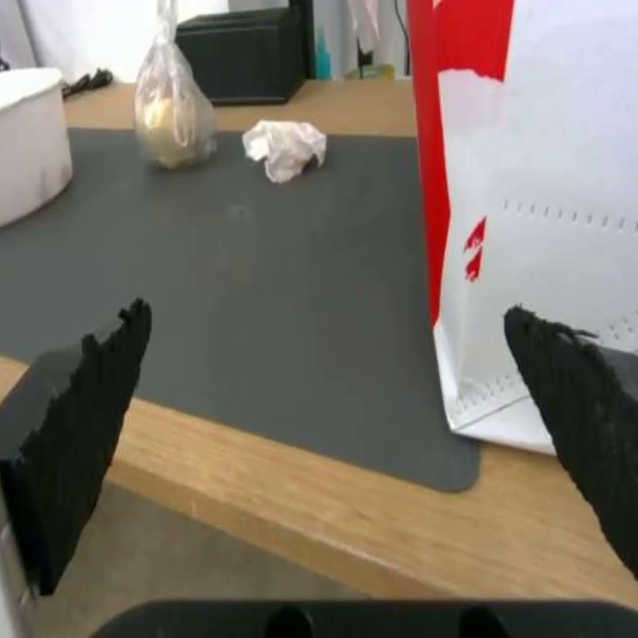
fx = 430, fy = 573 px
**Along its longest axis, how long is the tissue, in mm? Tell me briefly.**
About 92 millimetres.

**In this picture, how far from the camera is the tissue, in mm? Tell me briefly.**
It's about 467 millimetres away.

